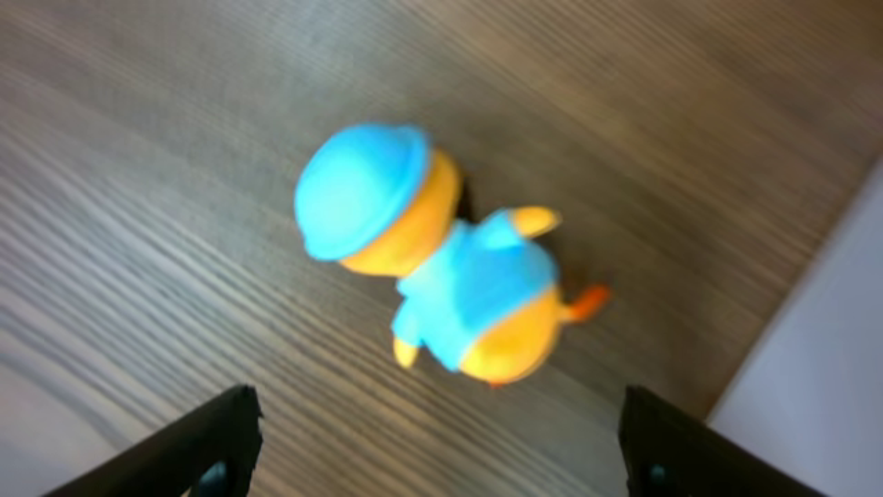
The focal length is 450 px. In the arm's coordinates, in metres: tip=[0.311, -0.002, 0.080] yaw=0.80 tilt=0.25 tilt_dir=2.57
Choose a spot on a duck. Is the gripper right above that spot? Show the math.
Duck: pixel (483, 312)
Spot straight below the gripper: (446, 323)
Error right in the image ≈ 0.011 m
Error up in the image ≈ 0.004 m
Image right, in the arm's axes = (cos(yaw), sin(yaw)) = (cos(0.80), sin(0.80)) = (0.697, 0.717)
Image up, in the arm's axes = (-sin(yaw), cos(yaw)) = (-0.717, 0.697)
Move = error right × image right + error up × image up = 0.011 × (0.697, 0.717) + 0.004 × (-0.717, 0.697) = (0.005, 0.011) m
Goal = tip + move = (0.311, -0.002) + (0.005, 0.011) = (0.316, 0.009) m
Distance to move = √(0.005² + 0.011²) = 0.012 m
Lined up (within 0.02 m)? 0.012 < 0.02, so yes
